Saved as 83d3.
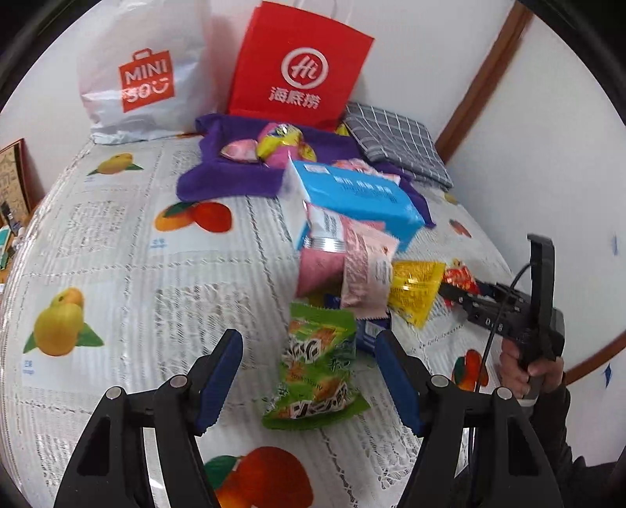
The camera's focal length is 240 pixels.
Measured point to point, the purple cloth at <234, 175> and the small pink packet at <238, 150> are 3 in apart.
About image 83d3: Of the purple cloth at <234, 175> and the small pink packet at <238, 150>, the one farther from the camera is the small pink packet.
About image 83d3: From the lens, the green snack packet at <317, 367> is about 5 in away.
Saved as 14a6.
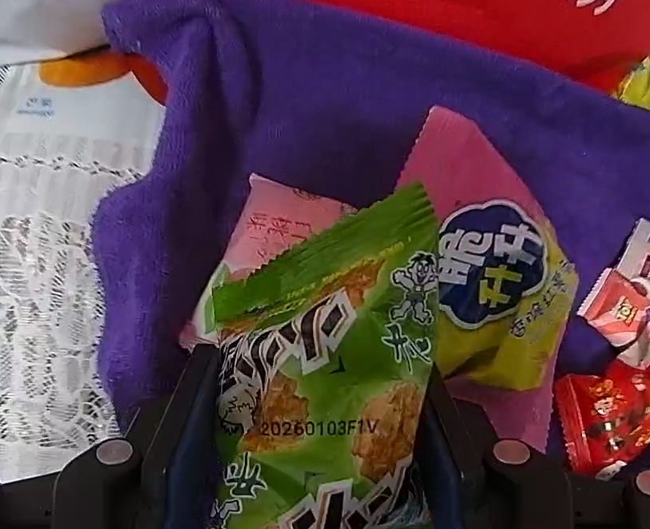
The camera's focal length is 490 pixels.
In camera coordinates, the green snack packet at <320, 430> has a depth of 3 in.
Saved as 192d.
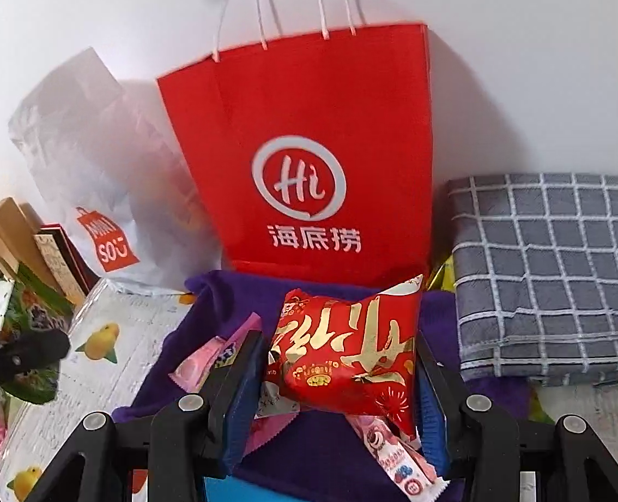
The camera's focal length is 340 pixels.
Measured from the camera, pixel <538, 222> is 12 in away.
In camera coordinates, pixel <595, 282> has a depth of 10 in.
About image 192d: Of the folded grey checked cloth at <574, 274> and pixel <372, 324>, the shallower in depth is pixel <372, 324>.
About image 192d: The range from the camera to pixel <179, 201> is 15 in.
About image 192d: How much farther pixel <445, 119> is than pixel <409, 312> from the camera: 8 in.
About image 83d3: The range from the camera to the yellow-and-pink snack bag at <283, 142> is 11 in.
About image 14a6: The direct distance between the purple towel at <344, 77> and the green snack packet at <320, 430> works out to 6 in.
